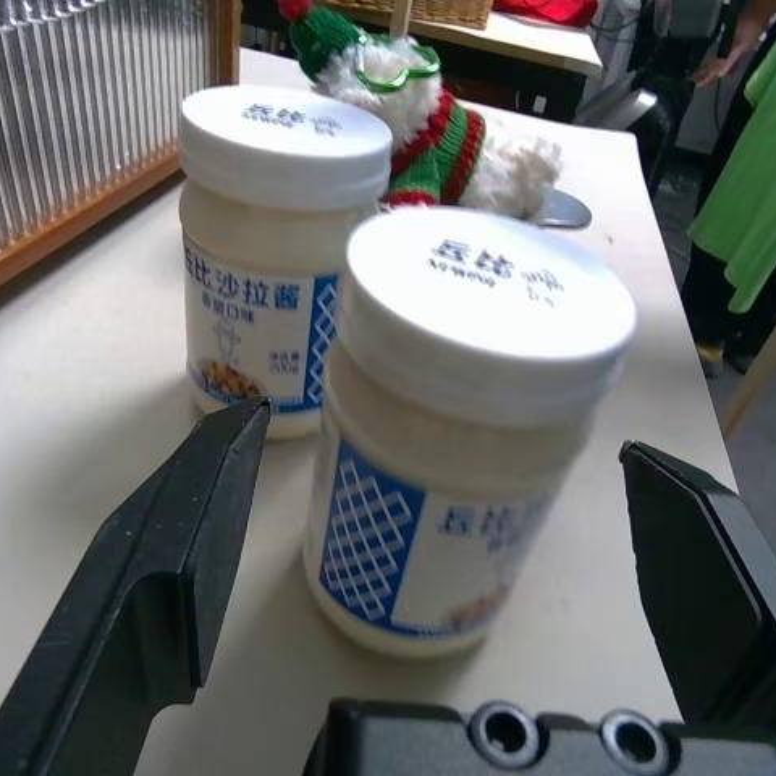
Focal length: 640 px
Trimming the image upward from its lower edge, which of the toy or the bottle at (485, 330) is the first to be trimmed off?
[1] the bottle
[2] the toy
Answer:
1
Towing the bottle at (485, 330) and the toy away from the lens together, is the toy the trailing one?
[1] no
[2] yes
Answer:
1
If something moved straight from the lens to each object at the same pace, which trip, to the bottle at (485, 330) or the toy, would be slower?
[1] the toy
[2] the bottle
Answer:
1
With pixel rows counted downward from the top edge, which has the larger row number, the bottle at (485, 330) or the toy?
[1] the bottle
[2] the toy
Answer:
1
